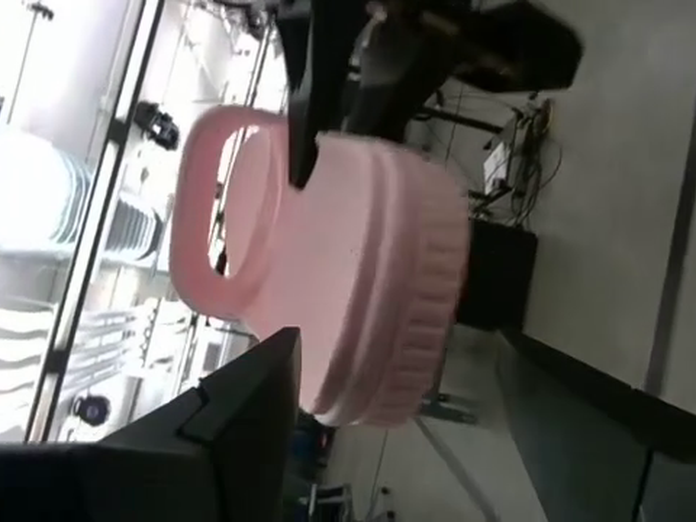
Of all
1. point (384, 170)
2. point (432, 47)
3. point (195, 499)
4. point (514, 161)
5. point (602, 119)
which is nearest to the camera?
point (195, 499)

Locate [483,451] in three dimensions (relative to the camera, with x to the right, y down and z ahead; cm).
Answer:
(80.3, 112.9, 274.6)

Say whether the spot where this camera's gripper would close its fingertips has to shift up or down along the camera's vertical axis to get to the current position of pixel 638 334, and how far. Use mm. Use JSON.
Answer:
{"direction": "down", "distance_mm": 264}

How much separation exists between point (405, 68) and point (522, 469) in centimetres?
251.7

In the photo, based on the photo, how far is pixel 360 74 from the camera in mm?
183

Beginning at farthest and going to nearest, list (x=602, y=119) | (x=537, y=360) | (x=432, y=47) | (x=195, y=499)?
(x=602, y=119) → (x=432, y=47) → (x=537, y=360) → (x=195, y=499)

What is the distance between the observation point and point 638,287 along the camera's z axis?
6.040 feet

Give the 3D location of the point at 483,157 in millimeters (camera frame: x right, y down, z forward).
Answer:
(1022, -782, 3527)

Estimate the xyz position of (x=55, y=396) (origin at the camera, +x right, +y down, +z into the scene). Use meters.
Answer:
(-1.553, 0.721, 2.495)

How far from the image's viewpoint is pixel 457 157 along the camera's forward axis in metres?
4.118

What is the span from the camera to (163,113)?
462.4 centimetres

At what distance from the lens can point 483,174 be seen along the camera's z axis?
11.333 feet

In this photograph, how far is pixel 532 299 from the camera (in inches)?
104.80

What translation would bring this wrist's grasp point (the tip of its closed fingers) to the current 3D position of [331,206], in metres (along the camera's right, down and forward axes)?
(-0.017, -0.036, 0.032)

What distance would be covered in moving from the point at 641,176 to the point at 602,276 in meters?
0.459

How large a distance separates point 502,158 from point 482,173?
0.288 m

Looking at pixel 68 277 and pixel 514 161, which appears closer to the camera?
pixel 68 277

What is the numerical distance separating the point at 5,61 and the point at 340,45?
329.9 cm

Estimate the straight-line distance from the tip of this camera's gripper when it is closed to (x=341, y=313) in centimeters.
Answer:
1.6

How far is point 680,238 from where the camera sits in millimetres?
1678

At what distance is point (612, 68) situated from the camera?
2365mm

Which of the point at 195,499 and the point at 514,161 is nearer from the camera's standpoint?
the point at 195,499

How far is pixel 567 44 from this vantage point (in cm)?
19.1

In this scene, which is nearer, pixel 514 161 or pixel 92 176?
pixel 92 176

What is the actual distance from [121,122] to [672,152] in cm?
261.1

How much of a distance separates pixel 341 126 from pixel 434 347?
9.8cm

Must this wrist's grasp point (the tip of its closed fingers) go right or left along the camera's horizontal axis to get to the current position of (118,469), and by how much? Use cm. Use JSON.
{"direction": "left", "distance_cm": 3.1}
